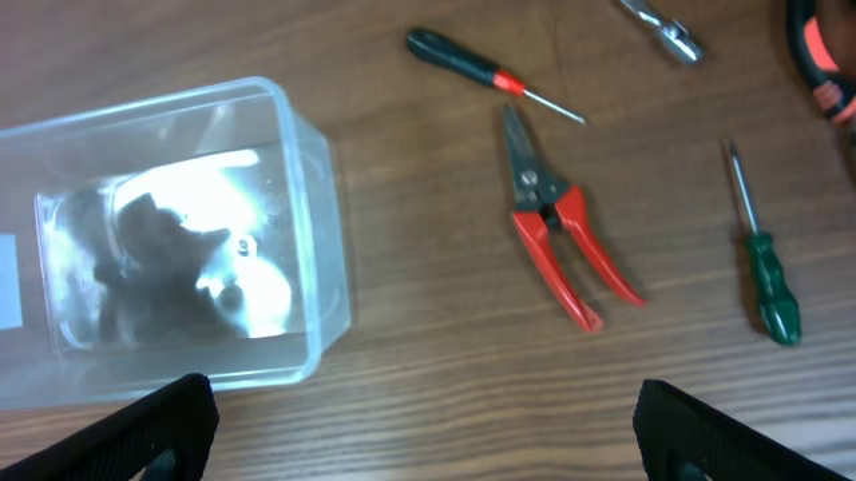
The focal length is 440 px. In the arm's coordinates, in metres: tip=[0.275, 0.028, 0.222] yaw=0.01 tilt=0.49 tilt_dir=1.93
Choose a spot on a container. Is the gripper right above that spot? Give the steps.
Container: pixel (174, 275)
Spot straight below the gripper: (482, 296)
Offset right in the picture ≈ -0.272 m
Offset up in the picture ≈ 0.012 m
Picture right, in the arm's axes = (cos(yaw), sin(yaw)) = (cos(0.01), sin(0.01)) = (1.000, 0.010)
Picture up, in the arm's axes = (-sin(yaw), cos(yaw)) = (-0.010, 1.000)
Move = offset right · picture right + offset up · picture up = -0.272 · (1.000, 0.010) + 0.012 · (-0.010, 1.000) = (-0.272, 0.009) m
Goal = tip + move = (0.275, 0.028) + (-0.272, 0.009) = (0.003, 0.037) m
Distance to move = √((-0.272)² + 0.009²) = 0.272 m
Lined up (within 0.02 m)? 0.272 ≥ 0.02, so no
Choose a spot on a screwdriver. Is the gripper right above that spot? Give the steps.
Screwdriver: pixel (432, 47)
Spot straight below the gripper: (482, 296)
Offset right in the picture ≈ -0.035 m
Offset up in the picture ≈ 0.186 m
Picture right, in the arm's axes = (cos(yaw), sin(yaw)) = (cos(0.01), sin(0.01)) = (1.000, 0.010)
Picture up, in the arm's axes = (-sin(yaw), cos(yaw)) = (-0.010, 1.000)
Move = offset right · picture right + offset up · picture up = -0.035 · (1.000, 0.010) + 0.186 · (-0.010, 1.000) = (-0.037, 0.186) m
Goal = tip + move = (0.275, 0.028) + (-0.037, 0.186) = (0.238, 0.214) m
Distance to move = √((-0.037)² + 0.186²) = 0.190 m
Lined up (within 0.02 m)? 0.190 ≥ 0.02, so no
